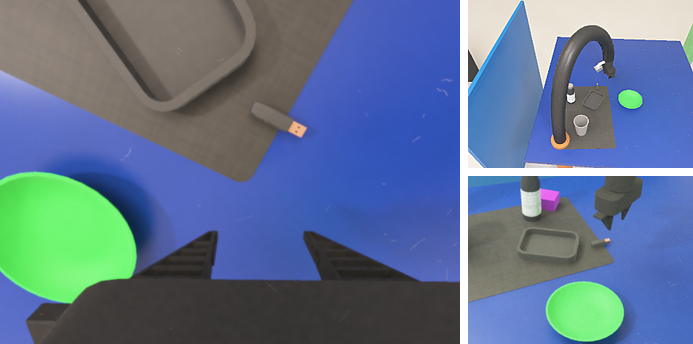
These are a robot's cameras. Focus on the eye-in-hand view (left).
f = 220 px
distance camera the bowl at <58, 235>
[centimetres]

20.8 centimetres

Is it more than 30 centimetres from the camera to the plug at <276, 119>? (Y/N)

N

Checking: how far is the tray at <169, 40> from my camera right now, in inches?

6.0 inches

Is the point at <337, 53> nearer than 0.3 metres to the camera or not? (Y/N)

Y

